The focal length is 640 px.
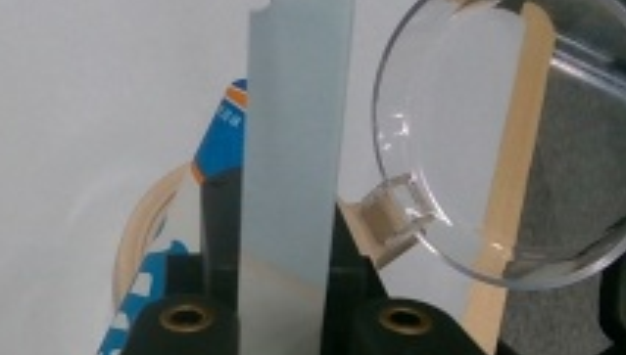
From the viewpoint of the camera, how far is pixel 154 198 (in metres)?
0.188

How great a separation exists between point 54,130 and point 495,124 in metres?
0.238

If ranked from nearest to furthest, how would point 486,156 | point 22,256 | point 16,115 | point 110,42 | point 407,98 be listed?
point 407,98 < point 22,256 < point 16,115 < point 110,42 < point 486,156

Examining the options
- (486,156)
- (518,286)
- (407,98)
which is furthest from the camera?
(486,156)

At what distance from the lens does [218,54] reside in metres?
0.333

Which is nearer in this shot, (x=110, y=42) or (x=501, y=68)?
(x=110, y=42)

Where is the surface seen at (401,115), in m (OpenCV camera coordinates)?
(0.025, -0.018, 0.195)

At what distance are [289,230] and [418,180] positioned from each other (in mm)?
124

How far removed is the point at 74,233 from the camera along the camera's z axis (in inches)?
10.53

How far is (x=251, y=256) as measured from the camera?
83 millimetres

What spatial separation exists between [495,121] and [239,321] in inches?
12.71

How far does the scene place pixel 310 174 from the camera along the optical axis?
81 millimetres

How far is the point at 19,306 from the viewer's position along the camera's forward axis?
9.70 inches

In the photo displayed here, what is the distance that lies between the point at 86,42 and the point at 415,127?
188mm

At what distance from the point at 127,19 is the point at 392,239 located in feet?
0.644

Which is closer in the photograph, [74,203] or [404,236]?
[404,236]

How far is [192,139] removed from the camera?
0.308 meters

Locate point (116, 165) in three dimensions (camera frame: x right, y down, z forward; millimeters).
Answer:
(-91, -6, 288)

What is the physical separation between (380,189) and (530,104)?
220 mm

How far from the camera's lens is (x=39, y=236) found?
0.262 metres

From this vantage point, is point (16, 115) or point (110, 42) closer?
point (16, 115)

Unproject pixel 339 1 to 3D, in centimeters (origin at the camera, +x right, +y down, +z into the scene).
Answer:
(0.3, -2.0, 7.7)

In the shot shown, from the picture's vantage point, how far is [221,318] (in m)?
0.077
